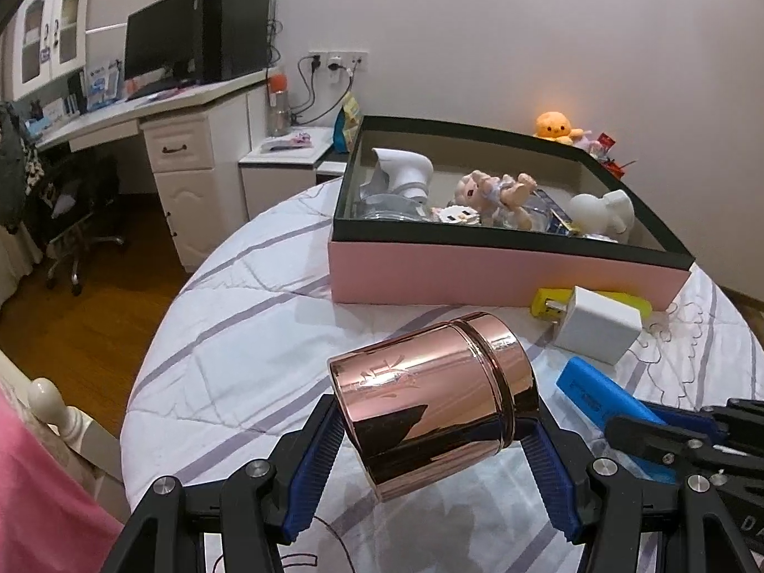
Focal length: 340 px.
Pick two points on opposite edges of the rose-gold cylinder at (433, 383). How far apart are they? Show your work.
Real span ~ 4.0 cm
Opposite edges: (417, 332), (462, 469)
Span in the image = sqrt((462 - 417)**2 + (469 - 332)**2) = 144 px
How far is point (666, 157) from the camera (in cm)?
118.2
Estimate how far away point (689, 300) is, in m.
0.271
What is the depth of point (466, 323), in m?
0.099
